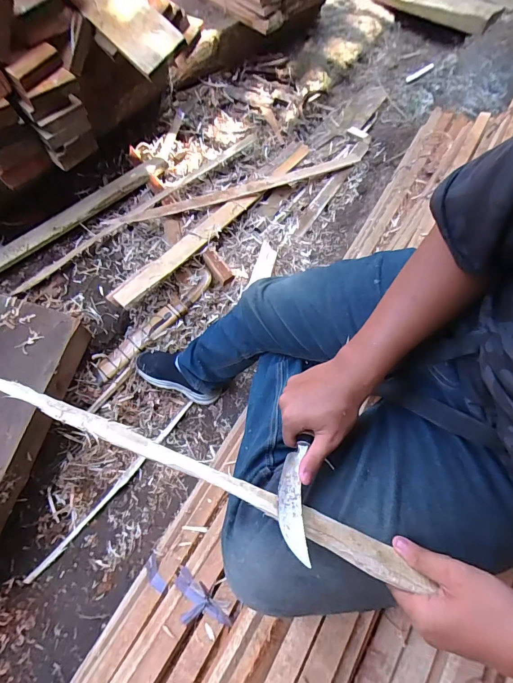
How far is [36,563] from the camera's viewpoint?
89.4cm

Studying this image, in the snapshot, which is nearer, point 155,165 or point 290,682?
point 290,682

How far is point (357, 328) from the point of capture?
1.640 ft

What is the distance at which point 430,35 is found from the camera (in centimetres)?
163.2

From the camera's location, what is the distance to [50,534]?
929 millimetres

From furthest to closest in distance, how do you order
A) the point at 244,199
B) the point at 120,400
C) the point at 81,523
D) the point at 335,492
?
the point at 244,199 → the point at 120,400 → the point at 81,523 → the point at 335,492

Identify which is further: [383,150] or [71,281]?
[383,150]

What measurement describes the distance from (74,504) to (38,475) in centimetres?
13.6

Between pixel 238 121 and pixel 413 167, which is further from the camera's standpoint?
pixel 238 121

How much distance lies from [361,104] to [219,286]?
3.588ft

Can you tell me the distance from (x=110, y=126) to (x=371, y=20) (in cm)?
131.4

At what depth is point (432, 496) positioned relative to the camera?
0.361 meters

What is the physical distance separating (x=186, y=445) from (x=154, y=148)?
1053mm

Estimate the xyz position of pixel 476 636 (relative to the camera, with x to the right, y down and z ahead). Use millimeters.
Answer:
(165, 221, 270)

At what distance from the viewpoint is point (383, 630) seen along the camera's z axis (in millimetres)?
458

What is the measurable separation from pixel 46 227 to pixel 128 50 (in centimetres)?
54.8

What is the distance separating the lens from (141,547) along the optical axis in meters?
0.846

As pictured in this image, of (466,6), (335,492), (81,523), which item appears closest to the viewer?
(335,492)

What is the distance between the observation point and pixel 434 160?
3.603 feet

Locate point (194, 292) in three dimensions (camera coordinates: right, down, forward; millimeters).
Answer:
(-190, -149, 1097)

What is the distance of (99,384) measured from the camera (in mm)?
1036

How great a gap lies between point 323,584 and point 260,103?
1586 mm

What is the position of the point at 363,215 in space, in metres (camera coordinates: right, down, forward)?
(0.367, -0.433, 1.230)
